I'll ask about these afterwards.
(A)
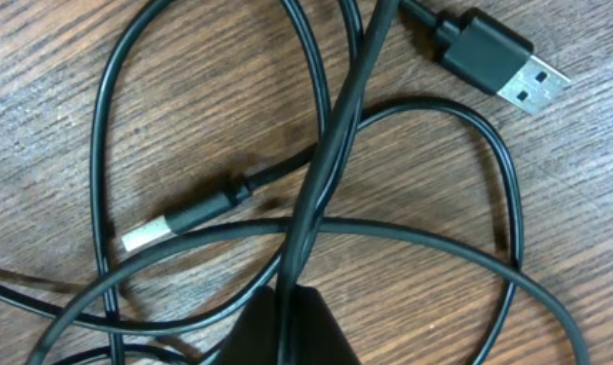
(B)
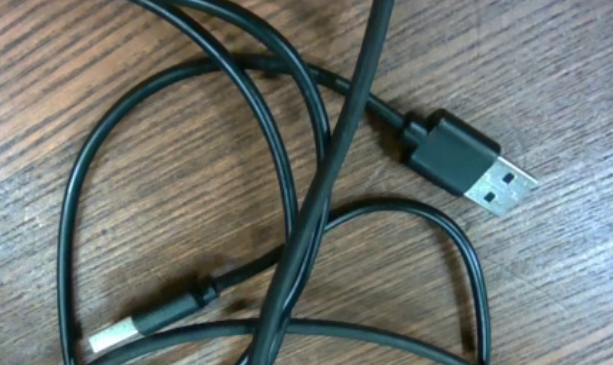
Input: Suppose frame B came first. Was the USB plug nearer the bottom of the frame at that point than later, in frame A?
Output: yes
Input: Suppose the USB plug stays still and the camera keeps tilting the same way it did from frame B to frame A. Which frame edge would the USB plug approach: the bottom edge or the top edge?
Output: the top edge
